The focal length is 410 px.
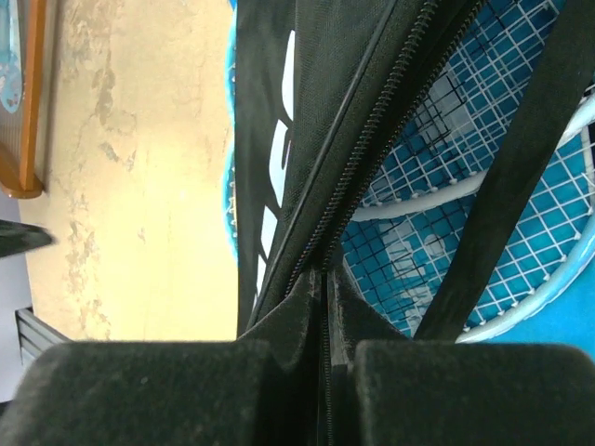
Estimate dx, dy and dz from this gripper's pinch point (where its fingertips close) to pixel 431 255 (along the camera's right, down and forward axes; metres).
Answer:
(0.059, -0.001, 0.055)

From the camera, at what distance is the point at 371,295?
0.229 m

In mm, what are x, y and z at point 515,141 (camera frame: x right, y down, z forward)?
(92, -35, 164)

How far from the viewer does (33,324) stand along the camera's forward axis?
665 millimetres

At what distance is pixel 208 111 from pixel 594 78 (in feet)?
0.831

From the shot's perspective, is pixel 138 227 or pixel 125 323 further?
pixel 125 323

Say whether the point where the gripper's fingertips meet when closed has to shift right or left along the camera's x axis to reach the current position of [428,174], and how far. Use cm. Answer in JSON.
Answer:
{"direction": "right", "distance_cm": 5.5}

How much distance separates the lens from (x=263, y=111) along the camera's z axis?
220mm

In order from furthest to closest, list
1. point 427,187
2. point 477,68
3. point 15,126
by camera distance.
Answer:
point 15,126, point 427,187, point 477,68

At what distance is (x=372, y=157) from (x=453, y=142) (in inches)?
3.57

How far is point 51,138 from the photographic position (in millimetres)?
516

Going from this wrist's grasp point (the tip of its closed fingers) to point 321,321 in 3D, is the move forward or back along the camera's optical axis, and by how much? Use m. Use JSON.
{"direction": "back", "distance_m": 0.055}

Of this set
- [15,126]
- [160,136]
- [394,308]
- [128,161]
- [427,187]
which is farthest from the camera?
[15,126]

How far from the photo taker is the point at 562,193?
0.524 ft

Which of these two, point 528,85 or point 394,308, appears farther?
point 394,308

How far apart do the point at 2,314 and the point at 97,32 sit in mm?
511

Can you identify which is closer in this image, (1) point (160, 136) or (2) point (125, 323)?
(1) point (160, 136)

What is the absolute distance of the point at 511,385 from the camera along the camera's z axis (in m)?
0.031

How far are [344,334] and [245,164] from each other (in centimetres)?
17.4

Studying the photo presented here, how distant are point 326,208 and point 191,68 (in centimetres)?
24.9

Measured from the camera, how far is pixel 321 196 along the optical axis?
0.412 feet

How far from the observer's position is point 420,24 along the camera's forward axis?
10.1cm

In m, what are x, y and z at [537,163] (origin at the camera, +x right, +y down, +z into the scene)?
(0.101, -0.025, 0.162)

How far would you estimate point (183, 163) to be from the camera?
35.0 centimetres

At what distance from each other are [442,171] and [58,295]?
578 millimetres

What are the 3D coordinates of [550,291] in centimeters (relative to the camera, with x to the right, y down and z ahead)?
(10.8, 2.9, 16.3)

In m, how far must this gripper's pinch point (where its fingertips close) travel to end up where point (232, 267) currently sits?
0.190
